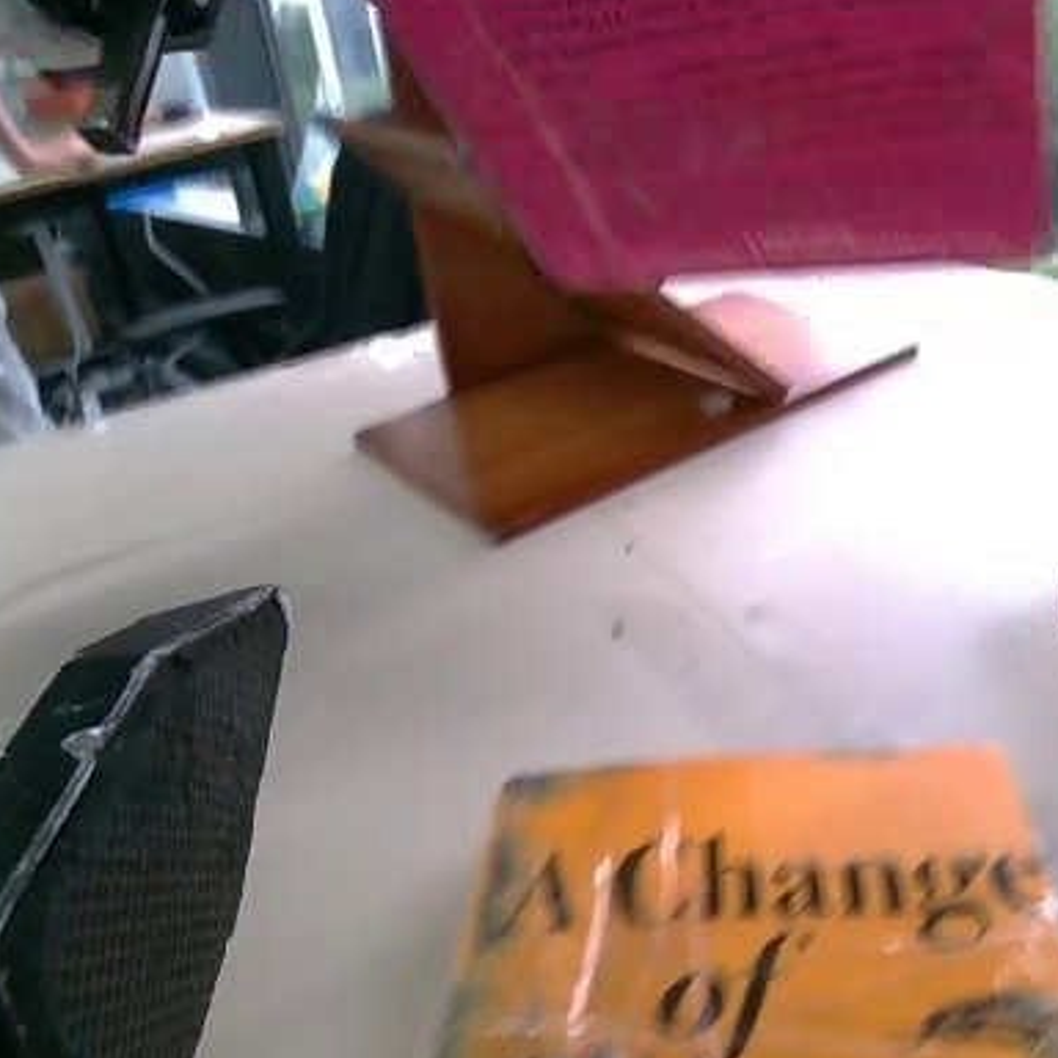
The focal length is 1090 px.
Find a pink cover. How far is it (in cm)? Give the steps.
Position in the image: (728, 28)
Edge pixels: (409, 61), (1045, 61)
Size in pixels = 1045 - 409 = 636 px
True size: about 16.8 cm
Distance from the camera = focal length * true size / size in pixels = 1090 * 16.8 / 636 = 28.8 cm
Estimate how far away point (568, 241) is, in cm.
34.6
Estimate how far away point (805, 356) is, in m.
0.610
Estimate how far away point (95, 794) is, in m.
0.067
